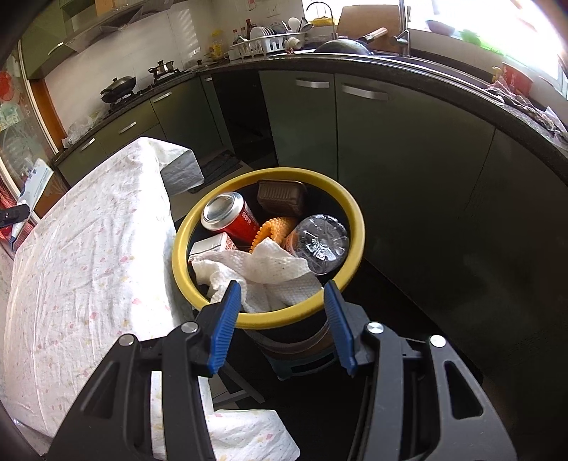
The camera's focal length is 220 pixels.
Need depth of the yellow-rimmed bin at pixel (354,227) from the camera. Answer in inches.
about 8.9 in

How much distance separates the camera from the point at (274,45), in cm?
about 85.9 cm

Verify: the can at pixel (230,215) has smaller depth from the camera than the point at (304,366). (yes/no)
yes

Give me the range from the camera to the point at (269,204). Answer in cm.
about 29.0 cm

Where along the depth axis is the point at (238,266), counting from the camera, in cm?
about 23.4 cm

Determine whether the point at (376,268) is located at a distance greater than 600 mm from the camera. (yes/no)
yes

